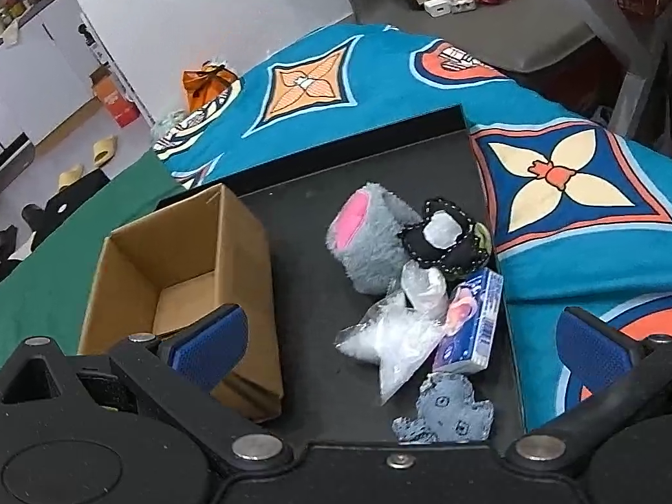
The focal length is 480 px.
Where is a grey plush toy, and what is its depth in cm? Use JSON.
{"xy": [363, 242], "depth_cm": 36.8}
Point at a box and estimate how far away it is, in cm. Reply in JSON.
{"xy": [194, 257], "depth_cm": 46.7}
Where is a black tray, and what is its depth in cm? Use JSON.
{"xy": [420, 158], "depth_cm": 51.3}
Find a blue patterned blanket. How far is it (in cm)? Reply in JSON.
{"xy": [600, 224], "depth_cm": 38.4}
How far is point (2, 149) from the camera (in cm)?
250.5
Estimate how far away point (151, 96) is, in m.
1.616
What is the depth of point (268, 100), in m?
0.739
